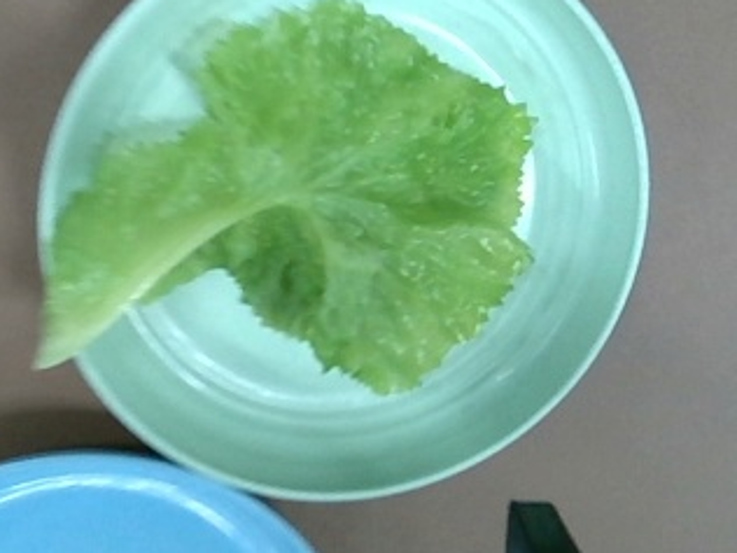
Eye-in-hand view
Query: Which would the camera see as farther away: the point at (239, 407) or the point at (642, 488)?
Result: point at (642, 488)
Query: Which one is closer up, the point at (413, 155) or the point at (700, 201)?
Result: point at (413, 155)
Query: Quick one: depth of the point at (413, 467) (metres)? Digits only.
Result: 0.335
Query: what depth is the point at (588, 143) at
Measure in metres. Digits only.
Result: 0.312
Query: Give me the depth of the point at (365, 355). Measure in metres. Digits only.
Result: 0.308
